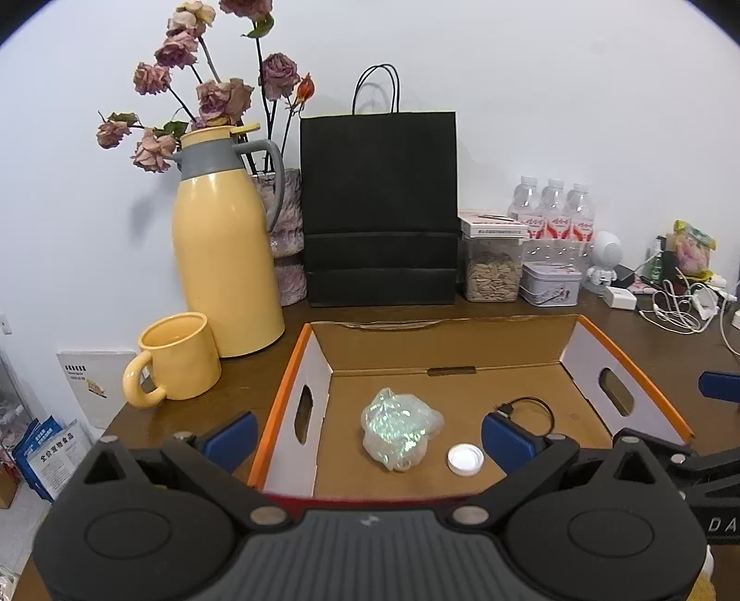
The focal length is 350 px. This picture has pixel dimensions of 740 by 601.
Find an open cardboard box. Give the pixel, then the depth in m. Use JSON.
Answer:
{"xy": [462, 345], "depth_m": 0.381}

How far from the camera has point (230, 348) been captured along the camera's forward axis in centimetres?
43.8

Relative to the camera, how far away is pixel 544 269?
0.552 metres

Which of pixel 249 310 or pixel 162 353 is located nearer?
pixel 162 353

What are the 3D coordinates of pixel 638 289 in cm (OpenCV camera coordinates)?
(60.4, -10.1, 60.0)

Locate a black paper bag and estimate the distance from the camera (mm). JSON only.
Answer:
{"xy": [379, 208], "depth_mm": 520}

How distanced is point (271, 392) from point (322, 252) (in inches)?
10.59

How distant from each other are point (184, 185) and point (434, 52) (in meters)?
0.499

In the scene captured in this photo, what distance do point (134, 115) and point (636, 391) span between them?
0.800 m

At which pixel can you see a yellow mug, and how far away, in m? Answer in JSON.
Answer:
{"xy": [178, 358], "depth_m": 0.344}

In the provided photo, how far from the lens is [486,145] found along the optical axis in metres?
0.555

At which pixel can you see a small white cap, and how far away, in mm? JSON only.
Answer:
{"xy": [465, 460], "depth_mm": 266}

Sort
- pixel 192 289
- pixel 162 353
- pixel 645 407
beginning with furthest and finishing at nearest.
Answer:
pixel 192 289 > pixel 162 353 > pixel 645 407

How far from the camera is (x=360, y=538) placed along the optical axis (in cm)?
5.4

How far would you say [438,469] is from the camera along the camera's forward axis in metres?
0.271

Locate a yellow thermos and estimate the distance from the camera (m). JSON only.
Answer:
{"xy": [222, 263], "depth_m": 0.396}

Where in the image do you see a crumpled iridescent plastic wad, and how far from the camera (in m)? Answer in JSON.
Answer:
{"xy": [397, 427], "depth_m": 0.251}

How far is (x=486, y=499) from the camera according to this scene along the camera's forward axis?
0.066 metres

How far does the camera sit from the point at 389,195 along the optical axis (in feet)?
1.671

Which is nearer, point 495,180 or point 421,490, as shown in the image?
point 421,490

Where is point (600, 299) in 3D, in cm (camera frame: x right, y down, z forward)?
(45.9, -6.8, 57.6)

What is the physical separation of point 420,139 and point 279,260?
0.999ft

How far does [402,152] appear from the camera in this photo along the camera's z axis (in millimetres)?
478
